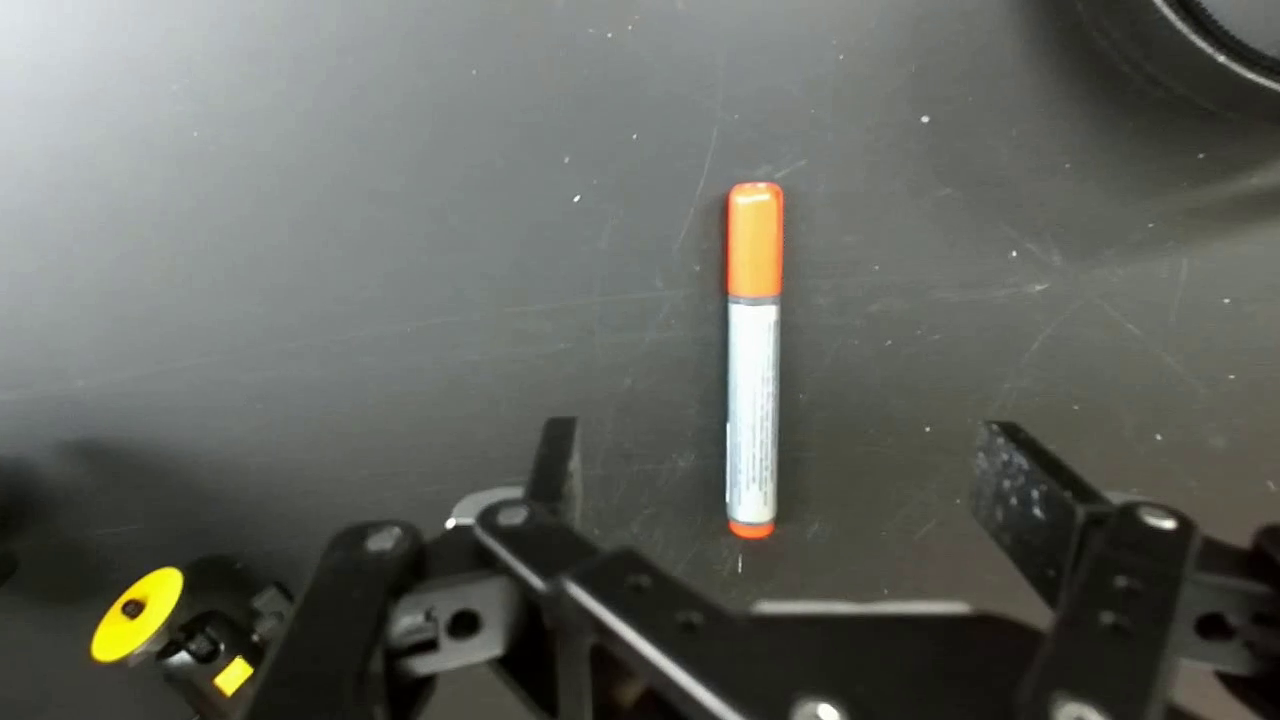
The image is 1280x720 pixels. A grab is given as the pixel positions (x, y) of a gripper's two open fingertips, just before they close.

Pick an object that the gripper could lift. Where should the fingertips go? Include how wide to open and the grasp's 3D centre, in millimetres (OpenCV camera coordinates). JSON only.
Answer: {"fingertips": [[696, 370], [805, 364]], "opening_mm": 40, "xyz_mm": [39, 1, 268]}

